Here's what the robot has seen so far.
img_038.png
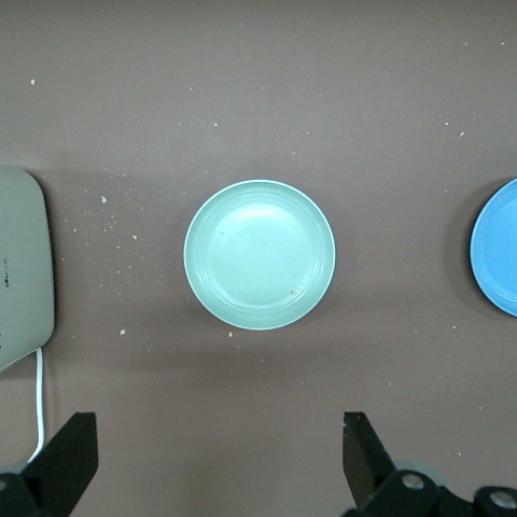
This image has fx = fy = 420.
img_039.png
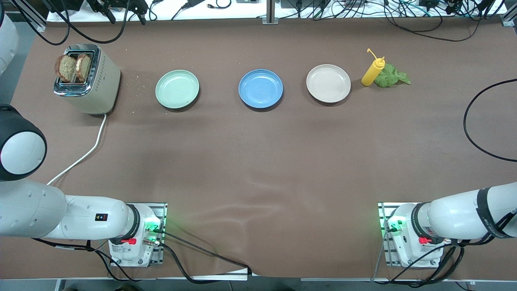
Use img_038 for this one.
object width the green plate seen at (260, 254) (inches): 7.9
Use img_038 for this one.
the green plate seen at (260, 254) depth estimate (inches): 22.3
